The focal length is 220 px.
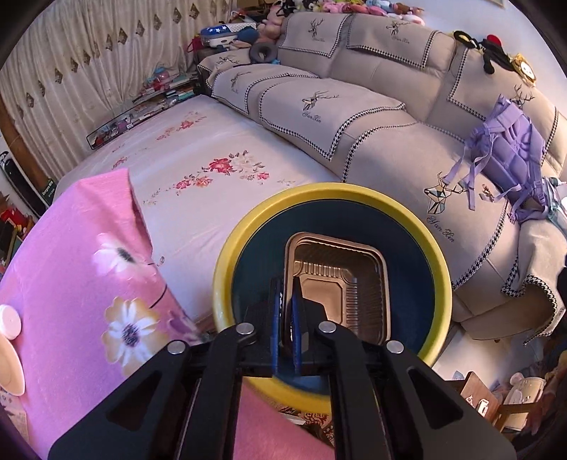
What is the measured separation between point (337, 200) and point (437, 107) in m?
1.075

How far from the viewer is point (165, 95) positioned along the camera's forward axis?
1.640 meters

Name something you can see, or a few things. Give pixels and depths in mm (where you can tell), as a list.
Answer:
- pink flowered cloth [88,283]
- square bronze plastic tray [354,279]: 149 mm

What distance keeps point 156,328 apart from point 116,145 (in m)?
2.028

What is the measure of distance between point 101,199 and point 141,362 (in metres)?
0.205

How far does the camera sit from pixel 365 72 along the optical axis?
0.956m

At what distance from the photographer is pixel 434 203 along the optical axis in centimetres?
53.9

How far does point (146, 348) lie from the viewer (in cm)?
11.1

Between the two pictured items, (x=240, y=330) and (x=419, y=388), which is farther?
(x=240, y=330)

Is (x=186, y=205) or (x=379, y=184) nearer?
(x=379, y=184)

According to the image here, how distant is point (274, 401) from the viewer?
127 mm

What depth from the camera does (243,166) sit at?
1.021 meters

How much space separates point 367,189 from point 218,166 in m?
0.944

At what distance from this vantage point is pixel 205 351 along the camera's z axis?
0.233ft

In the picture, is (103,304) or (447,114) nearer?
(103,304)

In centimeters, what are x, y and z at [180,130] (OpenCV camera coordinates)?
(-73.6, -75.2, 133.8)

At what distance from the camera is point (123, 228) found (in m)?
0.206

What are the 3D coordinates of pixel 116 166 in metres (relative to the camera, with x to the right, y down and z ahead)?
(-1.198, -0.486, 1.187)
